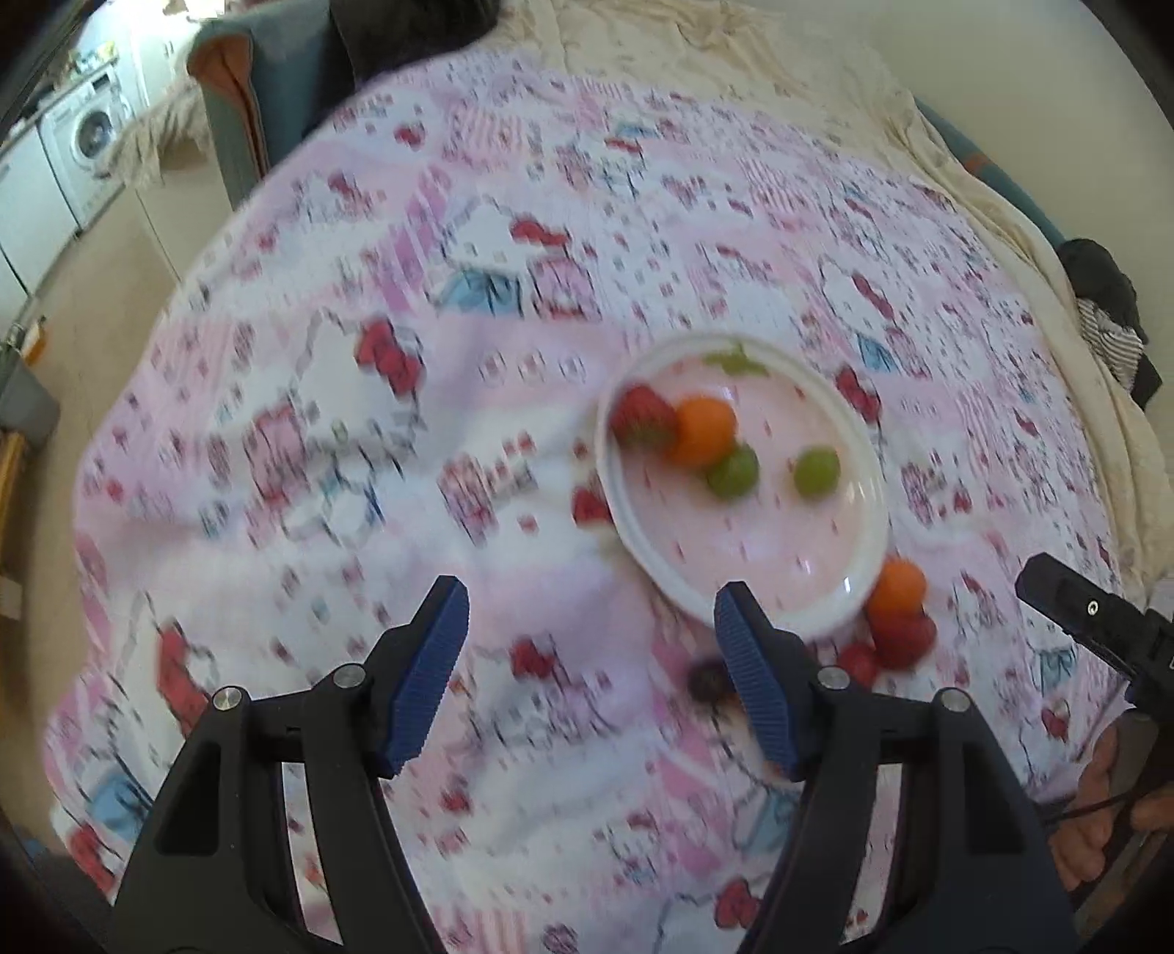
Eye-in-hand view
If a lidar swept both from the same distance, which of the small orange at 706,422 or the plate at 808,561 would it hit with more beams?

the plate

If the plate at 808,561 were knocked straight sideways toward the closer of the photo's left and right edges, which edge would it head for, right or left?

right

Holding which one near the lens would let the robot see less of the scene, the plate at 808,561 or the small orange at 706,422?

the plate

